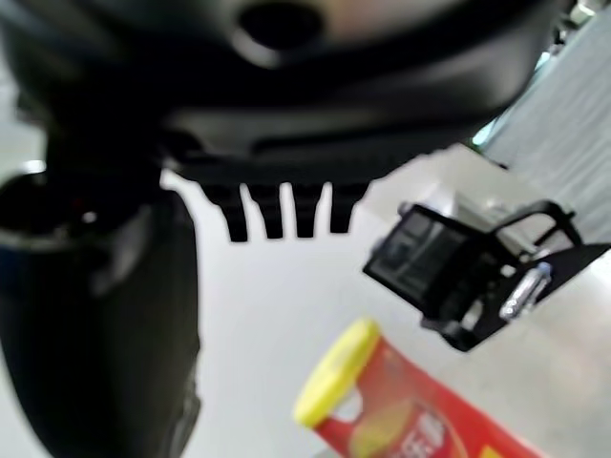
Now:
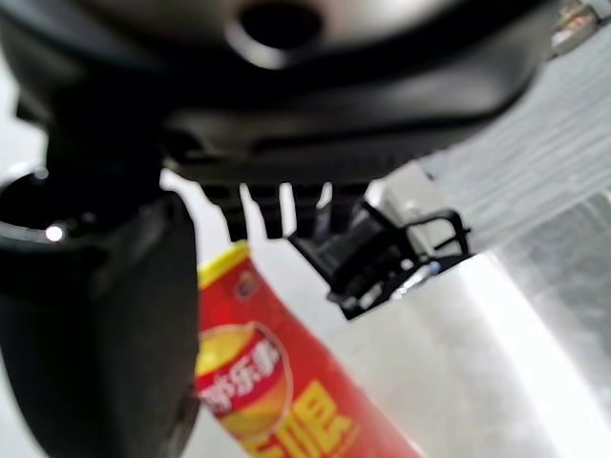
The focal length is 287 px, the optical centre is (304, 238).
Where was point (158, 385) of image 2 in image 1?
on the gripper
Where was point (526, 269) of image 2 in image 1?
out of view
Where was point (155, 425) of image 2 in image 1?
on the gripper
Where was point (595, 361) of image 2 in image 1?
out of view
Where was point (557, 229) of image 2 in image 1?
out of view
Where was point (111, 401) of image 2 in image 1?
on the gripper
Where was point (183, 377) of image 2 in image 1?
on the gripper
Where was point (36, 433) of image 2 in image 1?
on the gripper
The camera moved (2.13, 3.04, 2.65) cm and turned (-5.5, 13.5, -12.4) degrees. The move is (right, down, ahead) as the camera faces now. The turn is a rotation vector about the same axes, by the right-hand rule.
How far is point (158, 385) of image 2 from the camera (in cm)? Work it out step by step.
In image 1: it moves with the camera, so can't triangulate
Depth by eye ≈ 6.9 cm
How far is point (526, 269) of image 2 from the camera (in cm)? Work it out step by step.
In image 1: out of view, so can't triangulate
Depth by eye ≈ 28.9 cm
